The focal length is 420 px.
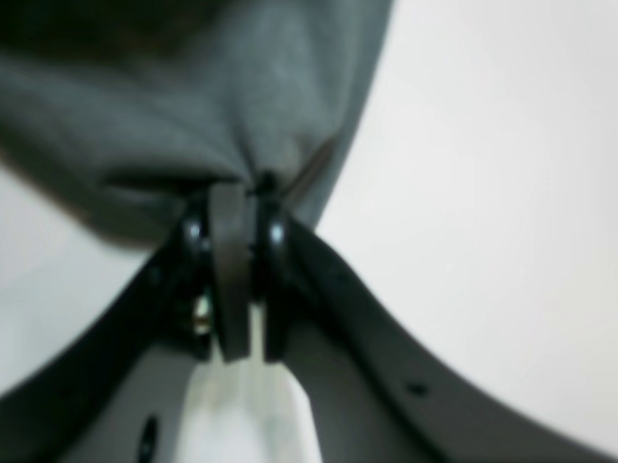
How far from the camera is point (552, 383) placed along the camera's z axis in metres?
0.153

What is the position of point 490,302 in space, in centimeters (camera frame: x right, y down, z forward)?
(5.8, 2.3, 14.6)

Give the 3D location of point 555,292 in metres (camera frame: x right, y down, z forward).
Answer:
(0.080, 0.020, 0.150)

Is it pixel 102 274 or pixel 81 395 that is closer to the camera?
pixel 81 395

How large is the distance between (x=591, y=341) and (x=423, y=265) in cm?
6.5

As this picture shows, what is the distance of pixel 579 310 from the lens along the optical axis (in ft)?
0.500

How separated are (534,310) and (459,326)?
2.5 centimetres

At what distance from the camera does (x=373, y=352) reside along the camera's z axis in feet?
0.216

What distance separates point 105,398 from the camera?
2.04 inches

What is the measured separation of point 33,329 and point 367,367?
0.326ft

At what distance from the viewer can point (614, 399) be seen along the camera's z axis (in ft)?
0.522

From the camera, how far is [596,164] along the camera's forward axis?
153 millimetres

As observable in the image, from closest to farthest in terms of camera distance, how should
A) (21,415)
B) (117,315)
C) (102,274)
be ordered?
(21,415) < (117,315) < (102,274)

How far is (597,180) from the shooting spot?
6.03 inches

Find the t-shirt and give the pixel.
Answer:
(217, 107)

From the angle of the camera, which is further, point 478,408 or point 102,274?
point 102,274

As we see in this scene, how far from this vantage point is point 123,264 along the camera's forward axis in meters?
0.115

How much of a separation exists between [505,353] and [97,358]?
0.133m
